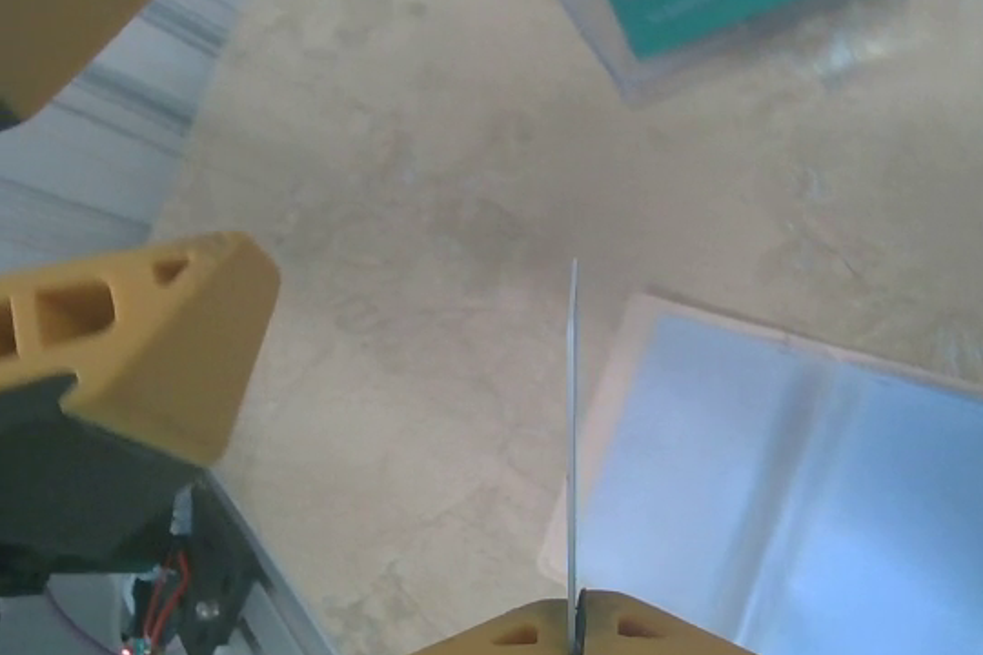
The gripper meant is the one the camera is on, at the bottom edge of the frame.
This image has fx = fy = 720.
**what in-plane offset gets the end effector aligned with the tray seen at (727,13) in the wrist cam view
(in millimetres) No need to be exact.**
49 mm right, 72 mm up

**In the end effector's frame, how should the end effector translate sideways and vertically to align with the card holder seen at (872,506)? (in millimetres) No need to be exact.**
78 mm right, 47 mm down

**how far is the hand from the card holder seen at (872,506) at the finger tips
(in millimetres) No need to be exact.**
about 127 mm

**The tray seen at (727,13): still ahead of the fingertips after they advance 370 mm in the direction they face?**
no

